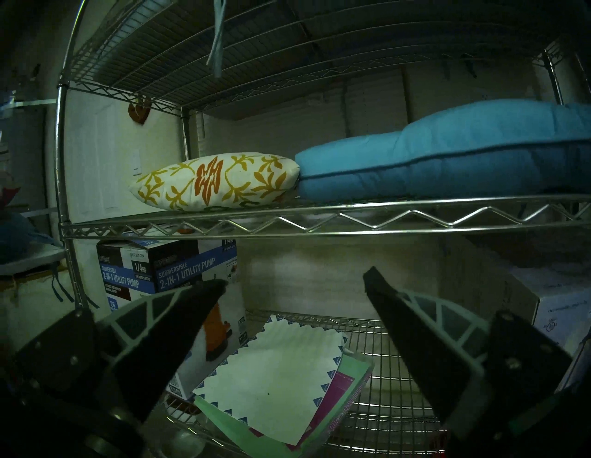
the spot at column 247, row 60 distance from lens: 51.2 centimeters
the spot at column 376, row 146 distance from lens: 26.0 centimeters
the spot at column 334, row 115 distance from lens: 72.8 centimeters
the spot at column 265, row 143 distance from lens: 83.2 centimeters
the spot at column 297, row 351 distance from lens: 48.3 centimeters
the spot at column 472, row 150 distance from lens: 17.9 centimeters
